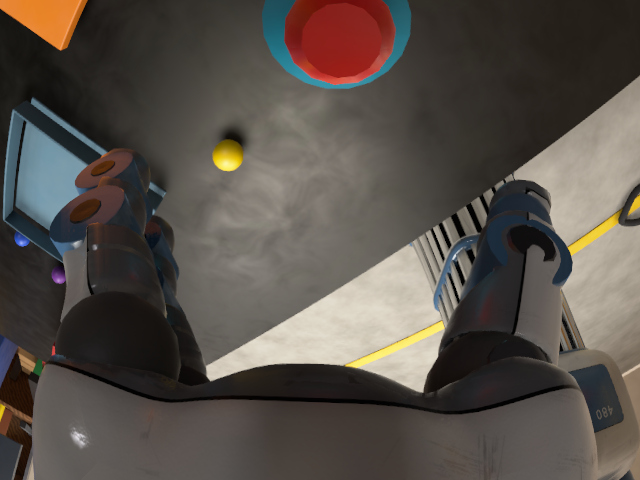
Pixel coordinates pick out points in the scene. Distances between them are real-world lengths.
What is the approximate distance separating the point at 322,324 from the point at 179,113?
187.2 cm

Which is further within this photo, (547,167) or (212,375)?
(212,375)

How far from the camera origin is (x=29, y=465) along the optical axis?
1.443m

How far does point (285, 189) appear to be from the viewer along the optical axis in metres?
0.359

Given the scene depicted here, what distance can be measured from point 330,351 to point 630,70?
2.314 m

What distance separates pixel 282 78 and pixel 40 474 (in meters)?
0.306

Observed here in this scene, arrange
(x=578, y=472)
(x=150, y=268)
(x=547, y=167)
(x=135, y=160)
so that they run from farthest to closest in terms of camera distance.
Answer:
(x=547, y=167) → (x=135, y=160) → (x=150, y=268) → (x=578, y=472)

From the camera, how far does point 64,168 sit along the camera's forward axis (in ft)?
1.082

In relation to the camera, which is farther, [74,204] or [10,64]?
[10,64]

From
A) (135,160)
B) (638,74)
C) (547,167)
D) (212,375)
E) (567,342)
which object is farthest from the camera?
(212,375)

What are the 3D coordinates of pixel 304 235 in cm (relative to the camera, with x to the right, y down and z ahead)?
(-1.9, -0.6, 40.5)

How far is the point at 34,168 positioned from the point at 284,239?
370 millimetres

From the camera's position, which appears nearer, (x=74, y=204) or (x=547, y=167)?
(x=74, y=204)

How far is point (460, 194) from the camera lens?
355 mm

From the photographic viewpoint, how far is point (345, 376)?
0.041m

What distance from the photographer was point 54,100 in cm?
27.0

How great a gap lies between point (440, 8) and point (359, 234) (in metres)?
0.268

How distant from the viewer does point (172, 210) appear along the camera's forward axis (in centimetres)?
38.2

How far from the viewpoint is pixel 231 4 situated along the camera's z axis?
0.738 ft

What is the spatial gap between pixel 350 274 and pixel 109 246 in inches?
15.92

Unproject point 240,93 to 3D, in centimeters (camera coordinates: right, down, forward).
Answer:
(-7.5, -13.8, 28.4)

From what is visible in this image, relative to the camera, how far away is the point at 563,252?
7.1 cm

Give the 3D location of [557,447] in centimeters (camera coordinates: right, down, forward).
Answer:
(3.1, 2.7, 3.0)
